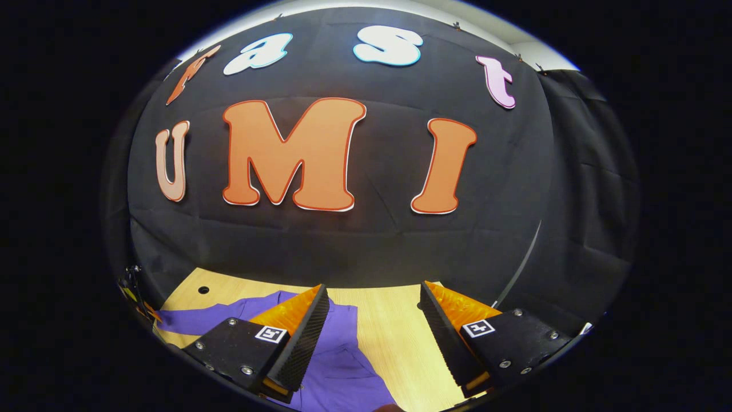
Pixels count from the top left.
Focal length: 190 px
Along the camera's viewing axis, point (x=241, y=226) is 43.9 centimetres out.
The camera is separated from point (x=368, y=203) by 46.1 centimetres.
The distance from the camera to point (x=421, y=312) is 52.4 centimetres.
Point (x=520, y=227) is at a depth of 56.2 centimetres.
